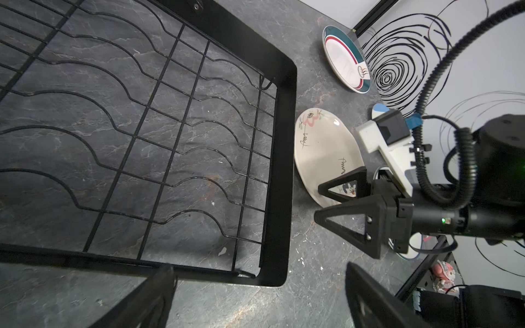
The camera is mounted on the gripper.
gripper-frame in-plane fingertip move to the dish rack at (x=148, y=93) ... 0.127 m to the left / 0.063 m up
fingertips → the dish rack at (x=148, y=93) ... 0.218 m
